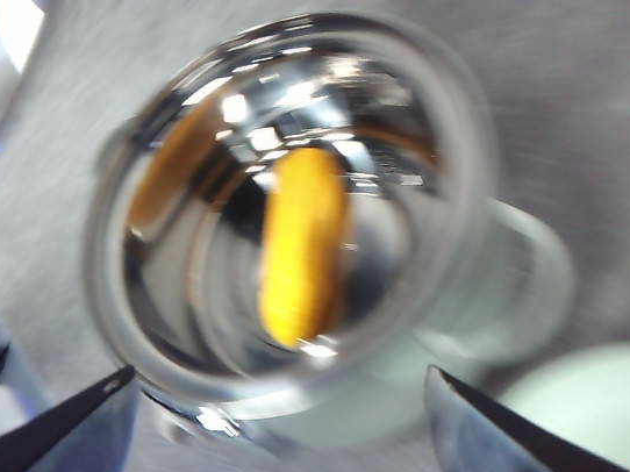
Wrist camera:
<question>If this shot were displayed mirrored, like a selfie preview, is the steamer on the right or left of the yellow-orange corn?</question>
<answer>right</answer>
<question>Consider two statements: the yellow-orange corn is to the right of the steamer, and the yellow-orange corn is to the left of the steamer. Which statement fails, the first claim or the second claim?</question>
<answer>the second claim</answer>
